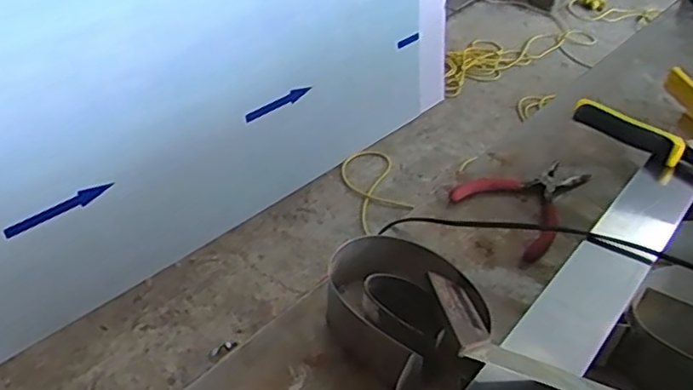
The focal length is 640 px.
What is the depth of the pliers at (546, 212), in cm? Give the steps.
Opposite edges: (458, 184), (543, 256)
True size across the line of sight ~ 10.8 cm
Size in pixels = sqrt((543 - 458)**2 + (256 - 184)**2) = 111 px
Distance = focal length * true size / size in pixels = 640 * 10.8 / 111 = 62.3 cm
